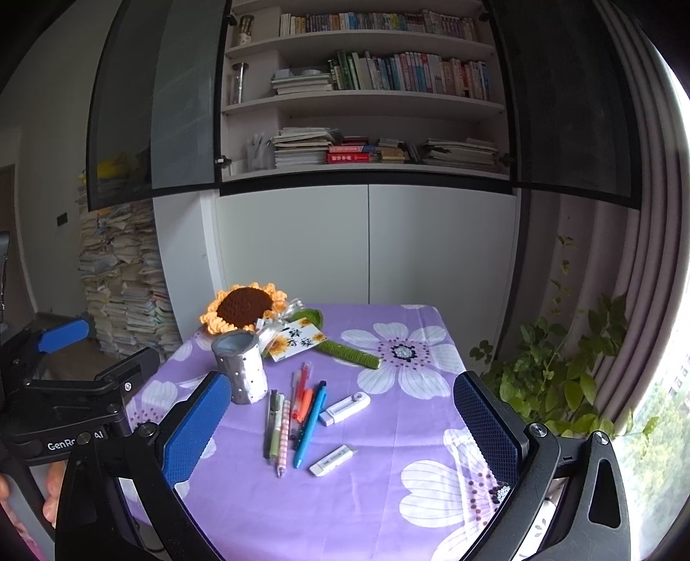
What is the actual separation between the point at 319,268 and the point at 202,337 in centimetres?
45.1

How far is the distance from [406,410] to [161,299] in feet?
3.760

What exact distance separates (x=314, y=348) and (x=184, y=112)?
0.881 meters

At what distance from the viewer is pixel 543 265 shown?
2.249 ft

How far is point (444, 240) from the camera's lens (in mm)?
810

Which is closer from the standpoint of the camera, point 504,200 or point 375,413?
point 375,413

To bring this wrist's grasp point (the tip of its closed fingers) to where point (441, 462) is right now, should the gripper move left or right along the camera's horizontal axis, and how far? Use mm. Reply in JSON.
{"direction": "right", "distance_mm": 120}

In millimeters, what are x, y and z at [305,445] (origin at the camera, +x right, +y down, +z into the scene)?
(-46, 190, 295)

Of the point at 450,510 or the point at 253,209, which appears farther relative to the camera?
the point at 253,209

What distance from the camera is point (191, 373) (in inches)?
16.81

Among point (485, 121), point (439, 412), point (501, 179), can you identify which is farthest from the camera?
point (485, 121)

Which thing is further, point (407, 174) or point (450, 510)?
point (407, 174)

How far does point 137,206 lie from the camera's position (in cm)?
84.5

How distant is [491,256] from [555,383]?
1.633 feet

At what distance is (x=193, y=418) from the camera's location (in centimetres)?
7.6

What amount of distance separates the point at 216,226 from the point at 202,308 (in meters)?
0.306

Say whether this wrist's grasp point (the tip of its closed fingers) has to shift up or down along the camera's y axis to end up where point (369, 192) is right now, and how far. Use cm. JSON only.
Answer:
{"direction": "up", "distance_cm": 35.1}

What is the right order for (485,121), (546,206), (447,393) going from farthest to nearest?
(485,121) > (546,206) > (447,393)

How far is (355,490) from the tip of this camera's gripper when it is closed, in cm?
21.4

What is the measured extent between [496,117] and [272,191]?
2.835ft

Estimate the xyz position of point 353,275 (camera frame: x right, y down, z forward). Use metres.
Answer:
(0.037, -0.064, 0.879)

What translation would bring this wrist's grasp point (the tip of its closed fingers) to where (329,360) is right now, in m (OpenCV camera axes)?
(-0.026, 0.083, 0.347)

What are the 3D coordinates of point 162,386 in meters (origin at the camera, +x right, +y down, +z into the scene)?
(-0.328, 0.167, 0.381)

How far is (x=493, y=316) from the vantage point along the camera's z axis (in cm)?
90.5

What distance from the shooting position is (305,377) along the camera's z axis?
0.421 m

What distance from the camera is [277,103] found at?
724 millimetres

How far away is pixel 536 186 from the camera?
1.945ft
